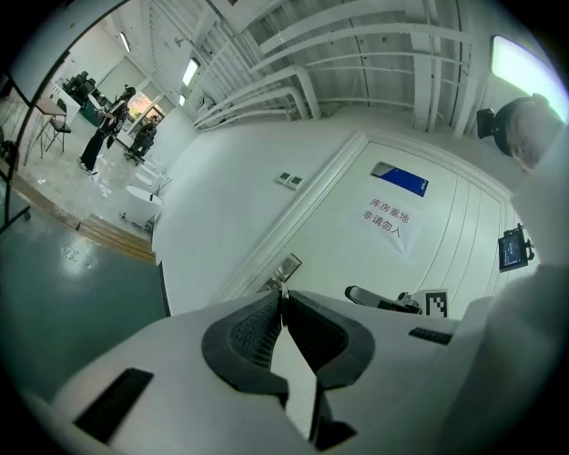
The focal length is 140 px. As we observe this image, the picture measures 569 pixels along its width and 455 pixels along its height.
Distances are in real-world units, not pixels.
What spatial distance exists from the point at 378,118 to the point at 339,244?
107.0 centimetres

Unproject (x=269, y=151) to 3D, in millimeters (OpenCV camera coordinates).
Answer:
(-139, -693, 1152)

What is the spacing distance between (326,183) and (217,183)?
3.784 ft

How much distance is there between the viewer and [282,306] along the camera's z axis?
0.316 feet

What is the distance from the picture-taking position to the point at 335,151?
2.661 ft

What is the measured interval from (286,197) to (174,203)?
2026 millimetres

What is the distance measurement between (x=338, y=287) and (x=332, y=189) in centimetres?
48.7

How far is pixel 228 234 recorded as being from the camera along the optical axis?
90.3 cm

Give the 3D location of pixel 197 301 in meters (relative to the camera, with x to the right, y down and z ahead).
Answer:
(-0.592, 0.510, 0.780)

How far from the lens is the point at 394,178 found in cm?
57.2

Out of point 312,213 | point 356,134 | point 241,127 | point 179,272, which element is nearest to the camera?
point 312,213

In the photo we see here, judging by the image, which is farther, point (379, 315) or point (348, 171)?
point (348, 171)

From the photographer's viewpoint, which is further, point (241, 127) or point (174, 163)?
point (174, 163)

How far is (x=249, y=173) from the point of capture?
1.124 m

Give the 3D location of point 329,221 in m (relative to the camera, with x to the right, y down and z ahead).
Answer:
(0.214, -0.028, 0.643)

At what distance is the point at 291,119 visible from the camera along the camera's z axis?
4.159 ft

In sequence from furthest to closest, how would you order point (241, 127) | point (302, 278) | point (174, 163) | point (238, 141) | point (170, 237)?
1. point (174, 163)
2. point (241, 127)
3. point (238, 141)
4. point (170, 237)
5. point (302, 278)

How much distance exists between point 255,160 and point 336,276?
1155 mm

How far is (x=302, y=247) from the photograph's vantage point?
648mm

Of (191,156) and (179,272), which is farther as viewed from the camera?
(191,156)

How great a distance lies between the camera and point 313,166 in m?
0.830

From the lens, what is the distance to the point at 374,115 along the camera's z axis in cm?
81.8

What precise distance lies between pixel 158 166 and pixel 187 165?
223.0cm
